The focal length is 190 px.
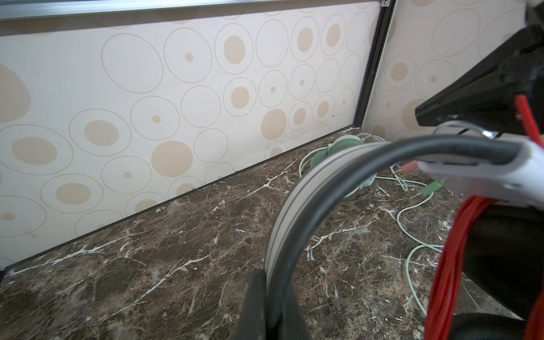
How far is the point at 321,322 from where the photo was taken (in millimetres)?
323

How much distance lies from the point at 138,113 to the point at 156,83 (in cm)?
7.7

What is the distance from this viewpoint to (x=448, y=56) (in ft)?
1.814

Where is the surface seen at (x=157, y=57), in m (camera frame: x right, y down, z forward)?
(-0.238, -0.224, 0.404)

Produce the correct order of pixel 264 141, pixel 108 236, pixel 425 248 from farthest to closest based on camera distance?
pixel 264 141
pixel 108 236
pixel 425 248

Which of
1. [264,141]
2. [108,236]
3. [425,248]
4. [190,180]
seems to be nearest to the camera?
[425,248]

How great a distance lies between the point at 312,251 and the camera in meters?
0.415

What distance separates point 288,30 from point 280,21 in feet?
0.100

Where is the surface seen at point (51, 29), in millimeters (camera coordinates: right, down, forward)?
(-360, -217, 314)

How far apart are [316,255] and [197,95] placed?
45.7cm

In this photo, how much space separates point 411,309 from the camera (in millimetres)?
330

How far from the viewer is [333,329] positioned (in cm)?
31.6

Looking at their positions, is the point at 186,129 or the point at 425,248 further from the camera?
the point at 186,129

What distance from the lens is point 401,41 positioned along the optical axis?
2.095ft

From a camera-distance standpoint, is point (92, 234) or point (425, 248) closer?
point (425, 248)

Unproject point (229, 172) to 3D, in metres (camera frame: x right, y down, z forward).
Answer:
(-0.138, 0.008, 0.651)

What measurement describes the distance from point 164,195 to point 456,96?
2.078 feet

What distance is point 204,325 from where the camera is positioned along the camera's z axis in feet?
1.073

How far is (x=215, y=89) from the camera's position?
0.501m

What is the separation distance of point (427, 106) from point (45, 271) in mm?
722

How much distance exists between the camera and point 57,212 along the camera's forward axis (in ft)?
1.460

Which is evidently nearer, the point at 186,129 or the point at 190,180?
the point at 186,129

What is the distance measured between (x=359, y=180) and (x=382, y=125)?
2.850 feet
